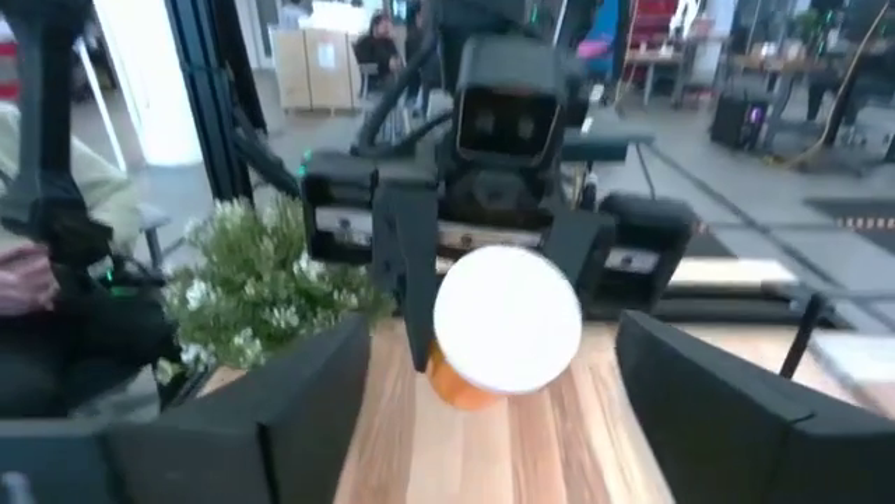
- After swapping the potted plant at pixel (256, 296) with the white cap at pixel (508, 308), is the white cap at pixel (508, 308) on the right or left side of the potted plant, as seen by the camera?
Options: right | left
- left
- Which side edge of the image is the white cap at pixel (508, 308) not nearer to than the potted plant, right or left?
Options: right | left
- left
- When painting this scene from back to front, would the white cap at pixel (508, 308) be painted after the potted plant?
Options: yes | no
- yes
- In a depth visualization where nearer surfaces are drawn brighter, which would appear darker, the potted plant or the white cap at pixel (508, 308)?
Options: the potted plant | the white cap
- the potted plant
